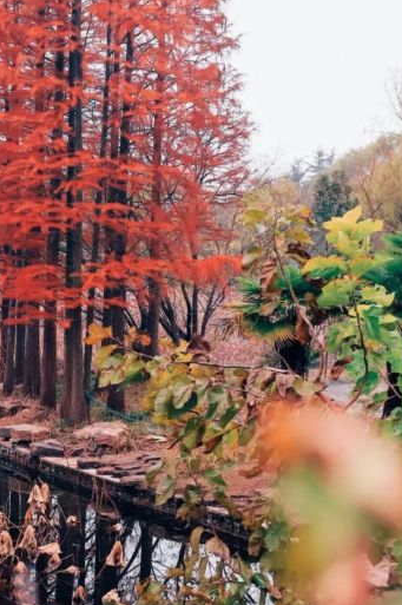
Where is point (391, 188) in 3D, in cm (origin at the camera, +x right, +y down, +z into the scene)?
(639, -383, 3365)

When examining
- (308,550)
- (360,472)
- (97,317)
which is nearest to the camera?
(360,472)

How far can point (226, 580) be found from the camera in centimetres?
443

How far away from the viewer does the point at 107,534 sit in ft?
41.5

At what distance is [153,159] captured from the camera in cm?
1885

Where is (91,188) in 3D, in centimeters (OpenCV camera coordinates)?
(-193, -201, 1760)

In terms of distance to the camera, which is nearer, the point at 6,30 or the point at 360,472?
the point at 360,472

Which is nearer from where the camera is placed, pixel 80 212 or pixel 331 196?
pixel 80 212

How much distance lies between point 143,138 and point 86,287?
11.1 ft

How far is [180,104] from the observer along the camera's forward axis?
1852 cm

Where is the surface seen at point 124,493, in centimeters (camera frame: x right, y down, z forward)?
(-109, 270, 1451)

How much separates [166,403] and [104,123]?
605 inches

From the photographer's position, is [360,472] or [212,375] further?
[212,375]

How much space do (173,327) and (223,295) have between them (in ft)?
5.80

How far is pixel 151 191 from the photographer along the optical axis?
18.7 metres

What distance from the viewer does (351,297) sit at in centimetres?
326

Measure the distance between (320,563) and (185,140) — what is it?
1751 cm

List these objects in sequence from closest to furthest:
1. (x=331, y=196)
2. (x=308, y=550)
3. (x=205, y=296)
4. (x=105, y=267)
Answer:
(x=308, y=550), (x=105, y=267), (x=205, y=296), (x=331, y=196)

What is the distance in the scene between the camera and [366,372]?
3318 mm

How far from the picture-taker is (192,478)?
16.4 feet

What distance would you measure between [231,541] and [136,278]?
6.45 meters

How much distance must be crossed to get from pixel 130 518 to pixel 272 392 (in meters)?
10.5

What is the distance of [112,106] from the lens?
18.9 meters
